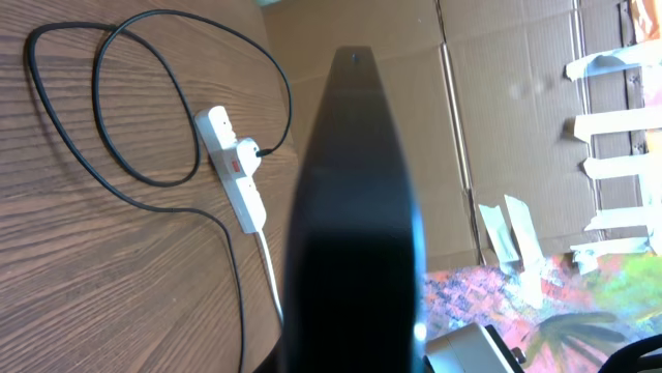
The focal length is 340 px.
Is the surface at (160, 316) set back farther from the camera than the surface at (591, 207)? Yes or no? no
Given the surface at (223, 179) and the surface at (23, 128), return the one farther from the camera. the surface at (223, 179)
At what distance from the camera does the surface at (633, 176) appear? ~830 mm
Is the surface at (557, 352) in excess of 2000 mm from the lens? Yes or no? no
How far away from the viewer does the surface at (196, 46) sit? ~516 mm
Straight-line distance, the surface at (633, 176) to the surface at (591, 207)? ~118 mm
